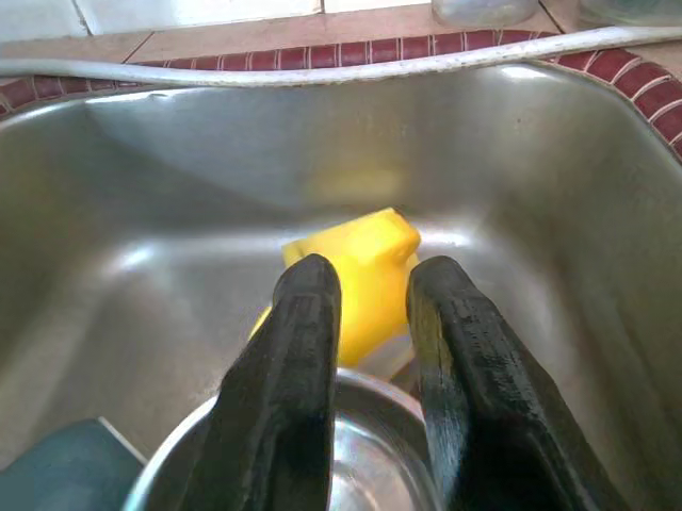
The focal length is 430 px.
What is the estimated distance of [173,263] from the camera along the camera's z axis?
1.190 feet

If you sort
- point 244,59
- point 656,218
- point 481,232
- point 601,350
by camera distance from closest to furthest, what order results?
point 656,218 < point 601,350 < point 244,59 < point 481,232

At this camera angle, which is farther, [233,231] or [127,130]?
[233,231]

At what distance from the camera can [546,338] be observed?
27.1cm

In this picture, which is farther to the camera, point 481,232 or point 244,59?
point 481,232

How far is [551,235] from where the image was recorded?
270 millimetres

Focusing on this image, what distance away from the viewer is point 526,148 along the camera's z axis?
0.865 ft

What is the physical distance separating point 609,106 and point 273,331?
8.77 inches

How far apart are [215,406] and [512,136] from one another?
0.256 m

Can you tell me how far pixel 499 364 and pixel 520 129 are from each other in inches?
9.14

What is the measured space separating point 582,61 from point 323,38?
15.8cm

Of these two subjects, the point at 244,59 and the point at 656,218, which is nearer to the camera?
the point at 656,218

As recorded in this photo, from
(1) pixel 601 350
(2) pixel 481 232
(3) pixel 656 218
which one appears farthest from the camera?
(2) pixel 481 232

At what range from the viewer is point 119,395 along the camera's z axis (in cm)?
30.1

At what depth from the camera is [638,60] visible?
8.41 inches

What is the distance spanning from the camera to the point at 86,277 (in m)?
0.343

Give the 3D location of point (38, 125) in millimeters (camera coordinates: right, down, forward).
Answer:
(-200, -82, 286)

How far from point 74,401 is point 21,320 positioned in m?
0.069

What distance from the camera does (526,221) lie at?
28.9 centimetres

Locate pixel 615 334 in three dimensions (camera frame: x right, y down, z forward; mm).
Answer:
(139, 44, 215)

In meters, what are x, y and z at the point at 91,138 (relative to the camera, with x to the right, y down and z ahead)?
(-0.173, -0.077, 0.299)

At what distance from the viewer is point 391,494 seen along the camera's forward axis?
0.192 metres

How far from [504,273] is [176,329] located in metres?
0.252
